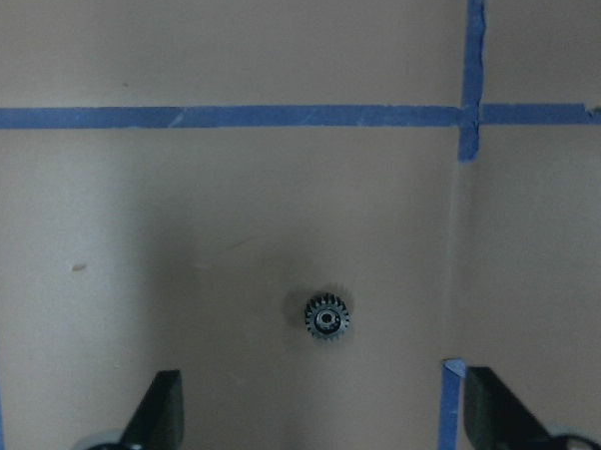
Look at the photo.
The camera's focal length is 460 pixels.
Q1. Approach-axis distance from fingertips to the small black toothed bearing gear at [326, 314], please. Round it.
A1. about 7 centimeters

